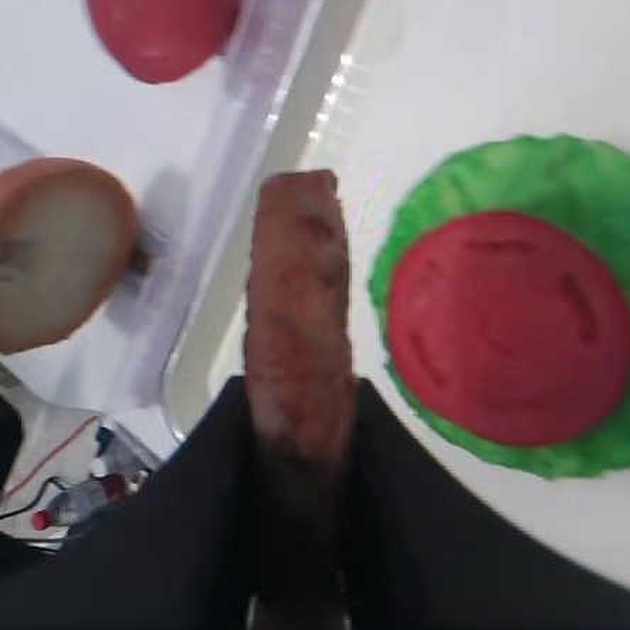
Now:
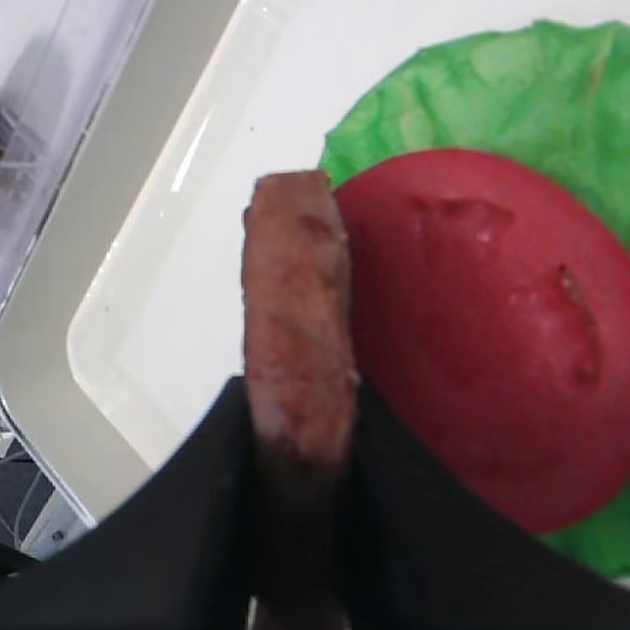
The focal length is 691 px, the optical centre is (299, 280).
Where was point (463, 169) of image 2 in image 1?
[489, 224]
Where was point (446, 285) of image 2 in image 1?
[489, 295]
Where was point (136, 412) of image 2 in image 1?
hidden
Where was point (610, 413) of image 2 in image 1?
[601, 356]
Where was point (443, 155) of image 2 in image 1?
[475, 216]
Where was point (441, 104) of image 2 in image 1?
[469, 187]
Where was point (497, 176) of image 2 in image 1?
[510, 226]
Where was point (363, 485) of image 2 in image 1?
on the gripper
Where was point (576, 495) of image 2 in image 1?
[589, 411]
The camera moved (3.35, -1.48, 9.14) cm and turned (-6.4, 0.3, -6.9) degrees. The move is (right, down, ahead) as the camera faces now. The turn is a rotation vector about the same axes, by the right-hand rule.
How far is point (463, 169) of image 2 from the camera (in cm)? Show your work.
Same point in image 1: (489, 224)
Lens distortion: small
Without the rotation = (489, 224) rotated by (6.4, -0.3, 6.9) degrees = (498, 169)
Disparity in x = 498 - 463 = 35 px
Pixels from centre = 498 - 299 = 199 px
Depth = (focal length * move right - pixels from centre * move ahead) / disparity = (691 * 3.35 - 199 * 9.14) / 35 = (2314.85 - 1818.86) / 35 = 495.99 / 35 = 14.2 cm
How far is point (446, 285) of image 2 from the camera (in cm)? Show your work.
Same point in image 1: (489, 295)
Lens distortion: small
Without the rotation = (489, 295) rotated by (6.4, -0.3, 6.9) degrees = (487, 240)
Disparity in y = 240 - 285 = -45 px
Pixels from centre = 240 - 280 = -40 px
Depth = (focal length * move down - pixels from centre * move ahead) / disparity = (691 * (-1.48) - (-40) * 9.14) / (-45) = (-1022.68 - (-365.6)) / (-45) = -657.08 / (-45) = 14.6 cm
